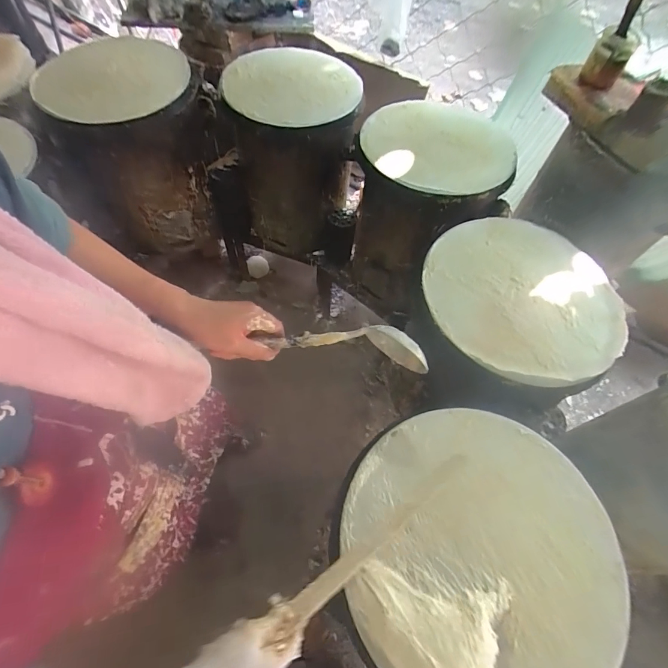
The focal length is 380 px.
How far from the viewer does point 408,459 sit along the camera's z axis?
58.0 centimetres

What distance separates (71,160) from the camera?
1084 mm

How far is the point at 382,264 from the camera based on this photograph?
3.718 ft

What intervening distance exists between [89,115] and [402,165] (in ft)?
2.464

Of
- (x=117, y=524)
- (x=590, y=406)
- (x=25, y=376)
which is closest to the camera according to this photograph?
(x=25, y=376)

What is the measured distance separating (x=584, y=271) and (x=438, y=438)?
0.500 m

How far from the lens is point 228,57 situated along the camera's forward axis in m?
1.190

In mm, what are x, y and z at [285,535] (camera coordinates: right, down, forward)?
(-150, 618, 1173)

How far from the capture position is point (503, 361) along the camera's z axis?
0.668 meters

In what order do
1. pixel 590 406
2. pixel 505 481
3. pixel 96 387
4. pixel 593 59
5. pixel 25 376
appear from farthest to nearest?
pixel 590 406 > pixel 593 59 > pixel 505 481 > pixel 96 387 > pixel 25 376

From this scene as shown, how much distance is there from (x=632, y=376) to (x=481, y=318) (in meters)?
1.184

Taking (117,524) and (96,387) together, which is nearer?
(96,387)

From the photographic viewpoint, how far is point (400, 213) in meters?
0.955

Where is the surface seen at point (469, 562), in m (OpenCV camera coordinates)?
(0.181, 0.305, 0.510)

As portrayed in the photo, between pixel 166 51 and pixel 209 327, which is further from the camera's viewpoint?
pixel 166 51

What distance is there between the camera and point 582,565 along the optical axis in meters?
0.517

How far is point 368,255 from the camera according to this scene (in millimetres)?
1149

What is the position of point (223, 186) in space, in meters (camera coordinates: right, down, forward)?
(-0.354, -0.473, 1.228)

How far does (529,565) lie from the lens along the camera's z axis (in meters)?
0.510

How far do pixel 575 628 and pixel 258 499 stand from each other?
0.920 metres

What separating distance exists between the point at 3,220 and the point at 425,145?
0.959 metres

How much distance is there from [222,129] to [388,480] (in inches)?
41.87

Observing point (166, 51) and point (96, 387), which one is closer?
point (96, 387)
